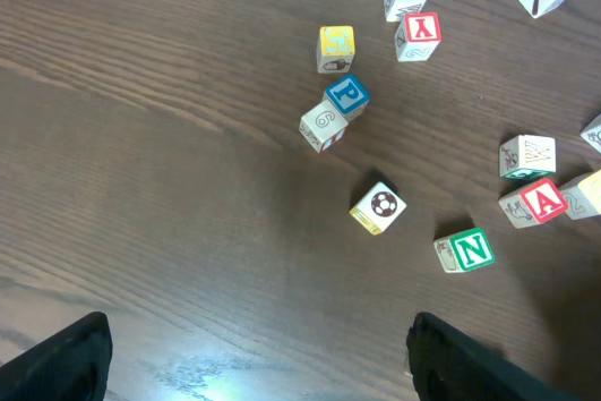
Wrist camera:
**How far forward until the jaws are level with the green-lettered cube seen at x=463, y=249 in centimetres? No need to be exact.**
approx. 18 cm

**Is the gripper's aim off the blue-lettered cube seen at x=348, y=95 by no more than 4.9 cm? Write 1 for yes and 0 for no.**
0

**how to center the jaws on the yellow-topped cube seen at x=335, y=47? left or right, up or down, how much
Measure in centimetres. No need to be exact.**
right 7 cm, up 5 cm

**How far forward must the end effector still travel before its fingertips draw level with the yellow-topped cube seen at x=335, y=47 in centimetres? No need to be exact.**
approx. 29 cm

**Suppose you drive the end effector forward by 10 cm. Would you still come up short of the blue-lettered cube seen at x=348, y=95? Write 1 for yes and 0 for no.**
1

**side-to-side offset of the green-lettered cube seen at x=463, y=249 from fingertips
Measure in centimetres. No need to be exact.**
right 17 cm

